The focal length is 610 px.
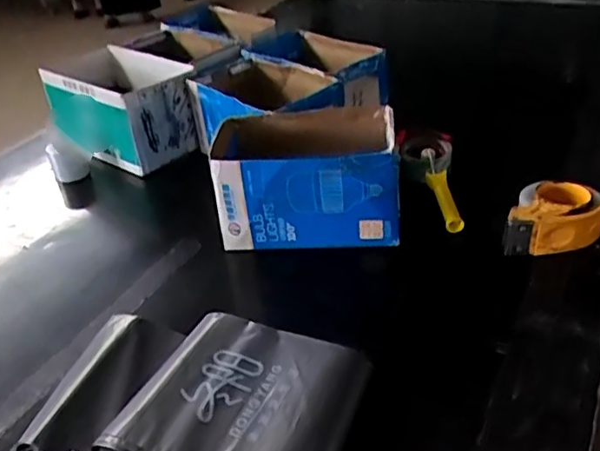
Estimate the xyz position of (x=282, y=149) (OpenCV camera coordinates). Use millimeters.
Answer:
(-28, -122, 983)

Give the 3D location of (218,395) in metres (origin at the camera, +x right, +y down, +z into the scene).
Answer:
(-0.087, 0.181, 0.646)

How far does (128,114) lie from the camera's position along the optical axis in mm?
1069

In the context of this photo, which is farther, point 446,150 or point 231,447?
point 446,150

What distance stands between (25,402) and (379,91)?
807 mm

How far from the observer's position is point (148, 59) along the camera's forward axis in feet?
4.06

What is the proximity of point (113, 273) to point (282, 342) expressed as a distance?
0.31 metres

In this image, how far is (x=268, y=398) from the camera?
639 mm

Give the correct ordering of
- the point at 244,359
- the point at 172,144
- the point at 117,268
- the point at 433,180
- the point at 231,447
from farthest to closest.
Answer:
the point at 172,144 > the point at 433,180 > the point at 117,268 > the point at 244,359 > the point at 231,447

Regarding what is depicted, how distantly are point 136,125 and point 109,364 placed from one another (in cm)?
49.8

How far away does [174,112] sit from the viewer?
114.3 cm

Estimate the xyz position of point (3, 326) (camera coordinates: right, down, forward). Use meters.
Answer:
(-0.391, 0.133, 0.806)

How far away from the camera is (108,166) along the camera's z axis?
1196mm

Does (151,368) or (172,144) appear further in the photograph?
(172,144)

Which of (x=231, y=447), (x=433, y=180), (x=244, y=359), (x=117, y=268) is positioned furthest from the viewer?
(x=433, y=180)

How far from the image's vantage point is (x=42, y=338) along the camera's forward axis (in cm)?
80.0

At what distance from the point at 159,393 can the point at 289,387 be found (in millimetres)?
140

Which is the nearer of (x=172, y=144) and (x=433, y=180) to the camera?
(x=433, y=180)

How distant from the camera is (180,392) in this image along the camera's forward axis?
649 mm

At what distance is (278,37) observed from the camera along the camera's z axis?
1310mm

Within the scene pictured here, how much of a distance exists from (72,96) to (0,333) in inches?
20.04

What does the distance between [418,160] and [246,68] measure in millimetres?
389

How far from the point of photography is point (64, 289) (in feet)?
2.80
